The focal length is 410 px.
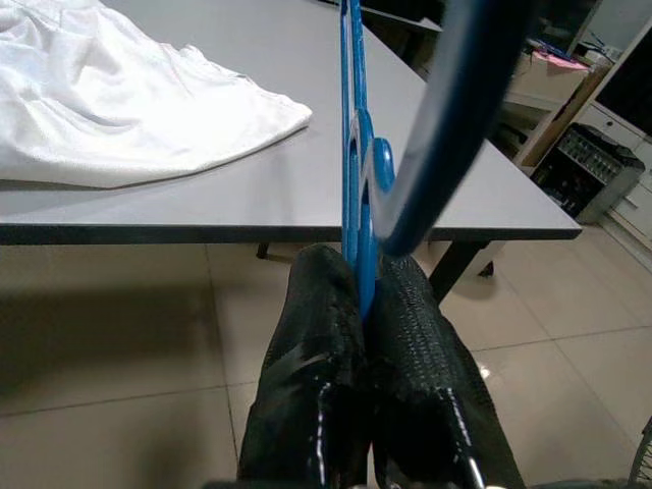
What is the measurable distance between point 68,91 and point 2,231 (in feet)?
0.329

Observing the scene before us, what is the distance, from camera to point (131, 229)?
25.8 centimetres

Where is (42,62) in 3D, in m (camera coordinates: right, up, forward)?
(-0.189, 0.119, 0.274)

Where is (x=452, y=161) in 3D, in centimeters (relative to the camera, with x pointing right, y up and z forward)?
(1.7, 1.0, 5.4)

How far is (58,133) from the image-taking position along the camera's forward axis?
0.246 m

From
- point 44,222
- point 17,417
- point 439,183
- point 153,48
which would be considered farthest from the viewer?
point 17,417

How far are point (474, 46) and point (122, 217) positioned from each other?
0.833ft

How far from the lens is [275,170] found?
341 millimetres

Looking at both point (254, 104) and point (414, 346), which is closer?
point (414, 346)

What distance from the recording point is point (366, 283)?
7.2 cm

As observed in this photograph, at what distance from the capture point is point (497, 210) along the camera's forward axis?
1.353 ft

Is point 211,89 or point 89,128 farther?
point 211,89

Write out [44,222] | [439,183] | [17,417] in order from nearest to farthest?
[439,183], [44,222], [17,417]

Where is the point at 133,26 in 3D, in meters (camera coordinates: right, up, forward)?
(-0.171, 0.190, 0.365)

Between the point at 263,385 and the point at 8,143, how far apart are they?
9.02 inches

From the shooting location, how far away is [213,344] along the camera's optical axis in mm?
914

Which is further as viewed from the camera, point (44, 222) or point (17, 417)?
point (17, 417)

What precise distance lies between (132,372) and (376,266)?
2.957 ft

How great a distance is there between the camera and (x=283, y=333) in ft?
0.212

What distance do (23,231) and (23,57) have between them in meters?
0.124

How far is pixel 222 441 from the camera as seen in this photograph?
0.791 m

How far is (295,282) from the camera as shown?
0.074 meters

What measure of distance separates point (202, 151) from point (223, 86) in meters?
0.104
